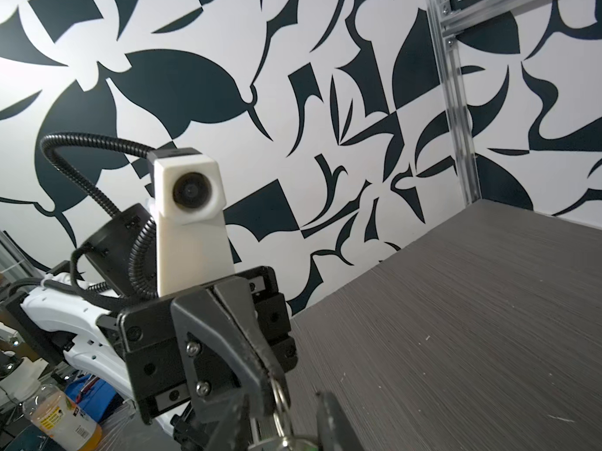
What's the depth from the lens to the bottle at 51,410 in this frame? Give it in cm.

60.6 cm

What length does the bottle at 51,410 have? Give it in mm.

175 mm

